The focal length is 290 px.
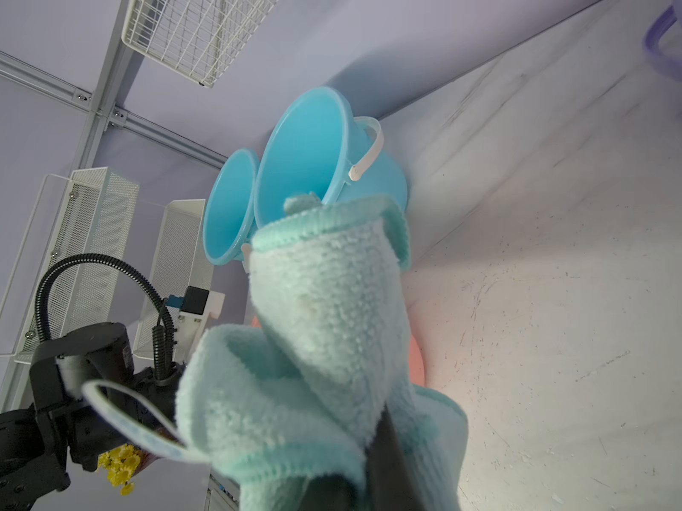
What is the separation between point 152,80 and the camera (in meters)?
0.574

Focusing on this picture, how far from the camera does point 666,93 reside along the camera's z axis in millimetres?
271

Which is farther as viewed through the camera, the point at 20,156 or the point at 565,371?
the point at 20,156

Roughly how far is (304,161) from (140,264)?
46.3cm

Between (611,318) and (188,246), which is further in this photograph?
(188,246)

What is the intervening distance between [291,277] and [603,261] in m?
0.359

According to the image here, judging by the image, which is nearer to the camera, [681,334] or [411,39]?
[681,334]

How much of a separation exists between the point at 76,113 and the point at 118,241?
0.308 metres

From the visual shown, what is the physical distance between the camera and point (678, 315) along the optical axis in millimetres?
242

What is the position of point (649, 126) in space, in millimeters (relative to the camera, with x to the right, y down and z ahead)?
(320, -124, 276)

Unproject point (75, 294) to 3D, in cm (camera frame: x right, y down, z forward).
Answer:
(-44.9, 6.1, 51.4)

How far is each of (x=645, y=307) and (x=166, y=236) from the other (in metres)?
0.835

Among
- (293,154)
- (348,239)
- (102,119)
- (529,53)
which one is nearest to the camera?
(348,239)

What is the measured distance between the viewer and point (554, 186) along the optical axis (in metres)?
0.329

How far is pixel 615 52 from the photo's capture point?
307 millimetres

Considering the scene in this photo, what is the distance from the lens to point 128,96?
627 millimetres

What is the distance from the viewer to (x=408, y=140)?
0.504 metres

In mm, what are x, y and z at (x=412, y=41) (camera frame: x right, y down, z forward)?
(111, -308, 430)

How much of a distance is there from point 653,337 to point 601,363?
0.158 ft

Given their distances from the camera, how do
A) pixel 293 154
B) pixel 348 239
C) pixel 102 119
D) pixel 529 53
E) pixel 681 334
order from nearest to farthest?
1. pixel 348 239
2. pixel 681 334
3. pixel 529 53
4. pixel 293 154
5. pixel 102 119

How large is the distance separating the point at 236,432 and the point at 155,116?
2.660ft

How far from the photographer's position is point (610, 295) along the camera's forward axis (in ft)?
0.908

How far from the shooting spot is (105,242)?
1.730 feet
